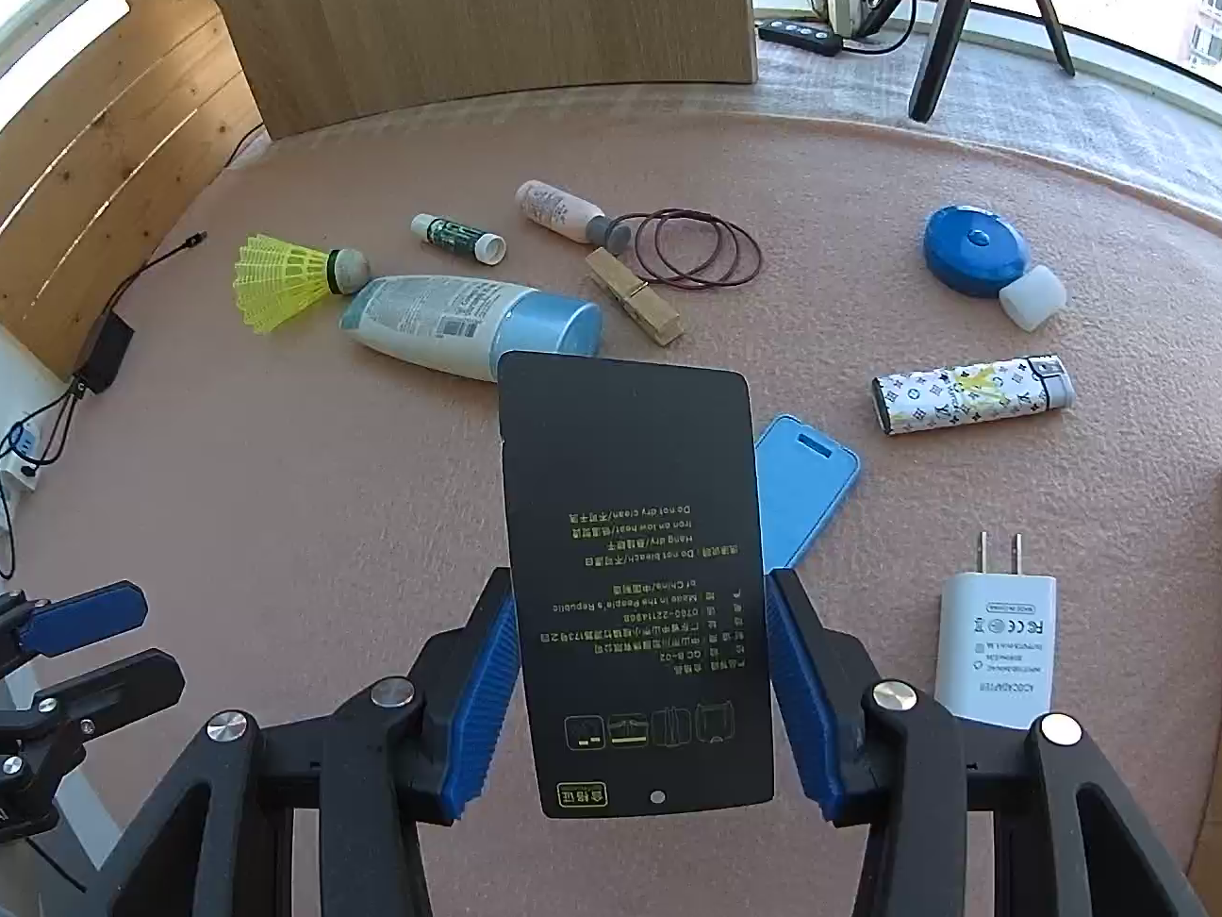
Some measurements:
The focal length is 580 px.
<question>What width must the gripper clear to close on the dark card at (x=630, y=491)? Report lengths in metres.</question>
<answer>0.048 m</answer>
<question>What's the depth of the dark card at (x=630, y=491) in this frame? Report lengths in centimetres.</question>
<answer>Somewhere near 11.0 cm.</answer>
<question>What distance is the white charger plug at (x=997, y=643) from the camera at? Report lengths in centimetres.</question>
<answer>The camera is 13.4 cm from the white charger plug at (x=997, y=643).</answer>
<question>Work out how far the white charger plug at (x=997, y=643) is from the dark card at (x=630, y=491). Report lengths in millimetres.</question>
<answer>Around 115 mm.</answer>
